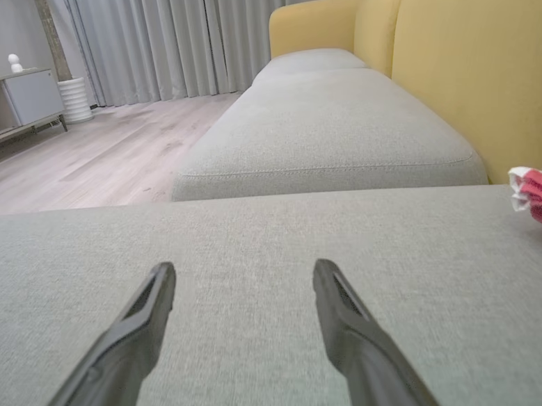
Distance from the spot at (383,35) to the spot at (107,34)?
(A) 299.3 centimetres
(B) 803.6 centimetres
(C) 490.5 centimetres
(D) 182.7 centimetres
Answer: A
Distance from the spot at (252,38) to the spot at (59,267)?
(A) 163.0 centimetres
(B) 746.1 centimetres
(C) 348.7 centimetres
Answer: C
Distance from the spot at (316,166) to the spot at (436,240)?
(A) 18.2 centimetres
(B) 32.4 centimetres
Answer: B
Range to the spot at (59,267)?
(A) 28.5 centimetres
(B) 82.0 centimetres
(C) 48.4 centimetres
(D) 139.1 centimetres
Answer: A
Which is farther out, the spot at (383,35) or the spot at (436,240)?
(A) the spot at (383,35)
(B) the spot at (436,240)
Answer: A
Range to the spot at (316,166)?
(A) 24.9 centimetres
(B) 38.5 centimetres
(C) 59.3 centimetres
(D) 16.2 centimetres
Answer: C
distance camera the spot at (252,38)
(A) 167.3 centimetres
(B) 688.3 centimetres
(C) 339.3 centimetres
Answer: C
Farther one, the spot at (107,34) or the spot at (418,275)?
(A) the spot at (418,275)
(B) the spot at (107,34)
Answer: B
